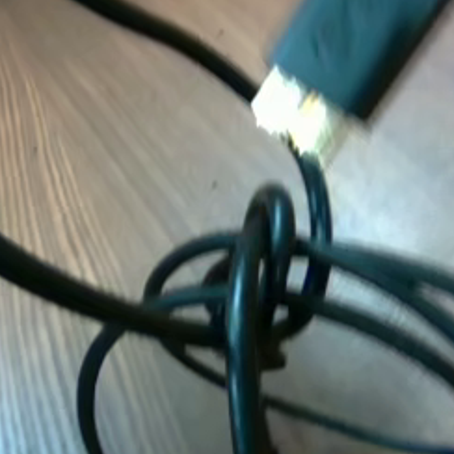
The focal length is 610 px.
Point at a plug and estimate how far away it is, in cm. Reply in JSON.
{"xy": [371, 8], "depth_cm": 6.5}
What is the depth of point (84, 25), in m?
0.54
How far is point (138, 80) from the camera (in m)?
0.46
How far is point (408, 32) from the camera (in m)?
0.06
